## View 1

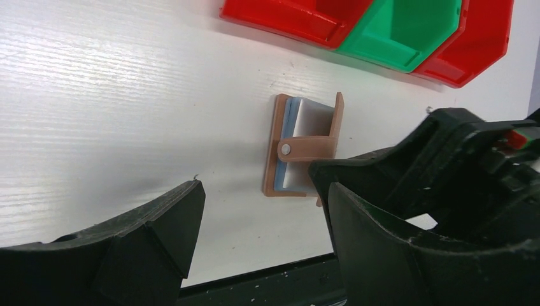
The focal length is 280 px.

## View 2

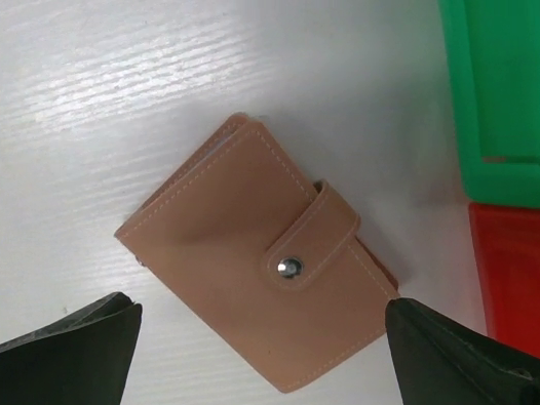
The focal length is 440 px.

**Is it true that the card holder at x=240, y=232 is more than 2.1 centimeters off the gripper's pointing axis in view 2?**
No.

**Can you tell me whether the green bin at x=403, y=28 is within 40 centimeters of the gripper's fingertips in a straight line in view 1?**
Yes.

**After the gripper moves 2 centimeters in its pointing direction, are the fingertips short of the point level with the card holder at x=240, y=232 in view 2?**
Yes.

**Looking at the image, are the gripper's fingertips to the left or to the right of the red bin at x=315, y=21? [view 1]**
Left.

